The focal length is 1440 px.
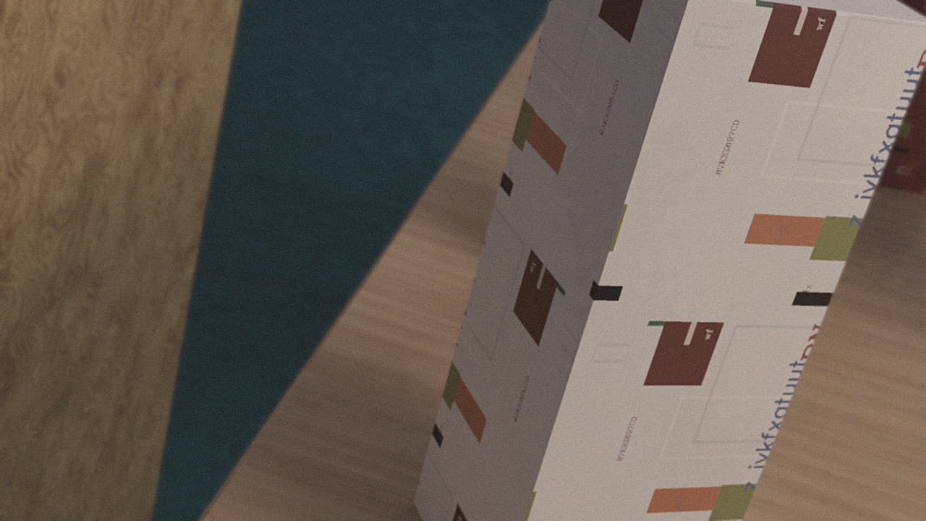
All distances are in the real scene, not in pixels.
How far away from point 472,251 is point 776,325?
0.878 ft

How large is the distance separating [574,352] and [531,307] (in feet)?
0.091

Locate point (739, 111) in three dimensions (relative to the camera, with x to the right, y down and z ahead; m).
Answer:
(0.068, -0.037, 0.354)

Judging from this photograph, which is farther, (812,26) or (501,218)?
(501,218)

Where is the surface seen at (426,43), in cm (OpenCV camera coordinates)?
(-9.0, -53.7, 355.9)

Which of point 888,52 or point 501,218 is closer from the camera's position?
point 888,52

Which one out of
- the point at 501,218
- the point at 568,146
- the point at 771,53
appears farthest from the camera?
the point at 501,218

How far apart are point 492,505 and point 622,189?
112 mm

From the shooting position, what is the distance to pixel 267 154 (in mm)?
2738

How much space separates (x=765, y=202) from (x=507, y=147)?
1.337 ft

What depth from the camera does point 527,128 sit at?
405 mm

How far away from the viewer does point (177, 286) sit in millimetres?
1158

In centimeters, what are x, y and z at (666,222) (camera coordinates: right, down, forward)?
(5.1, -1.0, 36.3)

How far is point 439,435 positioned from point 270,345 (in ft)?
5.582

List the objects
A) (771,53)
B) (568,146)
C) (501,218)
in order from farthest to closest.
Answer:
(501,218)
(568,146)
(771,53)

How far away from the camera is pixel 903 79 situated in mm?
367

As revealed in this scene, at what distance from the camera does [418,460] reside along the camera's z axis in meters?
0.494

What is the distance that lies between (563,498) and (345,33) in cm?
315.3

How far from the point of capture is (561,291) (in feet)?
1.258

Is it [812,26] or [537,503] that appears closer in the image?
[812,26]

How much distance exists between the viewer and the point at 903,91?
0.369 metres

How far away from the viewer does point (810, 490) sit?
0.536 metres

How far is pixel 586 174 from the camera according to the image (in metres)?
0.373
